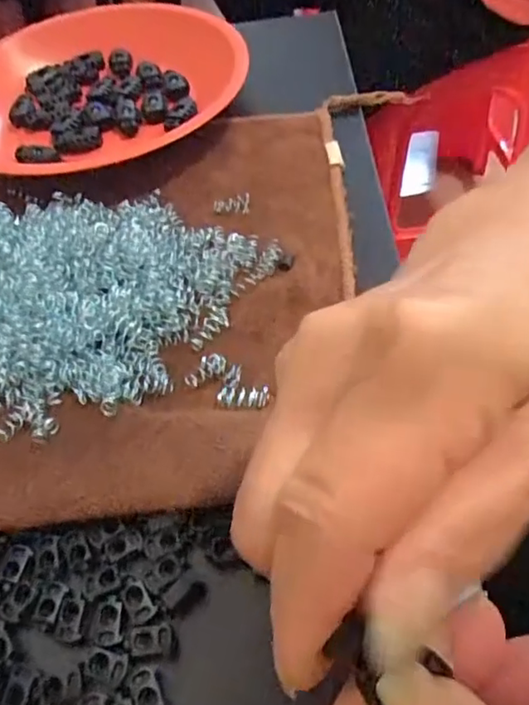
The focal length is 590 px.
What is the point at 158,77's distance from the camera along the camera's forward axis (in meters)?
0.374

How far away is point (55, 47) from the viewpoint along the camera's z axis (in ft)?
1.320

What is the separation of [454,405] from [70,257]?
20.8 centimetres

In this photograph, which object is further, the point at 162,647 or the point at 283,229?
the point at 283,229

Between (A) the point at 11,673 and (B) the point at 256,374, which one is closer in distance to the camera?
(A) the point at 11,673

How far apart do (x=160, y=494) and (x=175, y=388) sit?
0.051 metres

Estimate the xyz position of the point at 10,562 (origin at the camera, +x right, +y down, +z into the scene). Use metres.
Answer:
(-0.089, 0.074, 0.205)

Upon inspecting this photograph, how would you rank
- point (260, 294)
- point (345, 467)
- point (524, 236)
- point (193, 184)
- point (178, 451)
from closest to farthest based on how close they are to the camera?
1. point (345, 467)
2. point (524, 236)
3. point (178, 451)
4. point (260, 294)
5. point (193, 184)

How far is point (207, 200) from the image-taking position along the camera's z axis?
1.018 ft

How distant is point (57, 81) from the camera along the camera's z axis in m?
0.386

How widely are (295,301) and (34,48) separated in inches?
11.52

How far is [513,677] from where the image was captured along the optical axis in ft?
0.463

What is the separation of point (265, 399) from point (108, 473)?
67 mm

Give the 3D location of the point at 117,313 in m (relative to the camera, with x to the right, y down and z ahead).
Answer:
(-0.064, -0.017, 0.253)

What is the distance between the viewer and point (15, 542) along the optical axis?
209mm

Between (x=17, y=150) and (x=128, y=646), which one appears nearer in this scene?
(x=128, y=646)

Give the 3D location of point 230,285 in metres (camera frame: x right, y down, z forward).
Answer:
(-0.016, -0.031, 0.273)

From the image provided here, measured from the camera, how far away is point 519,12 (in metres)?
0.798

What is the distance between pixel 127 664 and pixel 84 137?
28.4cm

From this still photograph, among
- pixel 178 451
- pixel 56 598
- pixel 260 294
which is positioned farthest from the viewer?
pixel 260 294

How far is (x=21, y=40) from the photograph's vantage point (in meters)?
0.395

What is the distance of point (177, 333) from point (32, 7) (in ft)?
1.655

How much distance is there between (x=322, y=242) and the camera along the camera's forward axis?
0.285 m
